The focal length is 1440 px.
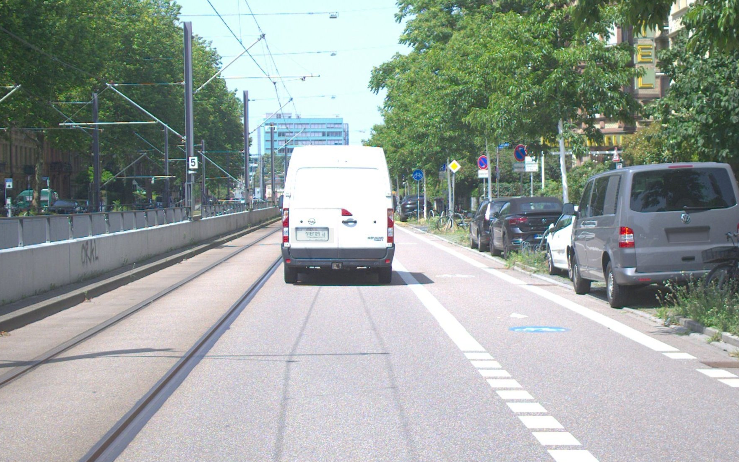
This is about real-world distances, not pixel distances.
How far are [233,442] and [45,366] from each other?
16.4 ft

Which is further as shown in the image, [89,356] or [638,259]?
[638,259]

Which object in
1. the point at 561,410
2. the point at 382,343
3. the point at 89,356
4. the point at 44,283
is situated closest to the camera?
the point at 561,410

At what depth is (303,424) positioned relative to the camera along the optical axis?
10.1 m

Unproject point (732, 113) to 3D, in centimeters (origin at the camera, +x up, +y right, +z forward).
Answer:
(232, 720, 2860)

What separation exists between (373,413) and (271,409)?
2.65 ft

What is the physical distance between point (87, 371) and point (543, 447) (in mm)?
5345

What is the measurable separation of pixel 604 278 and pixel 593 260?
29.6 inches

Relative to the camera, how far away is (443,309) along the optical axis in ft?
66.9

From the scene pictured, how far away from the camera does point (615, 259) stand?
20653 millimetres

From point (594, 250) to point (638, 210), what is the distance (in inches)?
114

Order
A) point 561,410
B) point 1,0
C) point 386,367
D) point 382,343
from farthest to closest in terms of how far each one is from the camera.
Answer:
point 1,0, point 382,343, point 386,367, point 561,410

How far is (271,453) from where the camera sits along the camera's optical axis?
891cm

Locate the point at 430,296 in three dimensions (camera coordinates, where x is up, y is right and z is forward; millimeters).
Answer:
(-1061, 1001, 23583)

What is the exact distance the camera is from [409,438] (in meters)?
9.65

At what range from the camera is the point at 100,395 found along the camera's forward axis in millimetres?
11601

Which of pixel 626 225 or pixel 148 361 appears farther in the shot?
pixel 626 225

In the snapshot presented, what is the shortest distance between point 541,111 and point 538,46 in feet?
4.69

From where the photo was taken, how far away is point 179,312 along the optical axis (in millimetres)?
20251

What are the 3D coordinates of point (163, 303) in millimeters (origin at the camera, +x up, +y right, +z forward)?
(-1113, -3192, 22228)

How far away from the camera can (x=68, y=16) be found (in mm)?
70108

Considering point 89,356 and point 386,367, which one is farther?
point 89,356

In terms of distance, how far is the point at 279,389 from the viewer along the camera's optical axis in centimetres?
1197
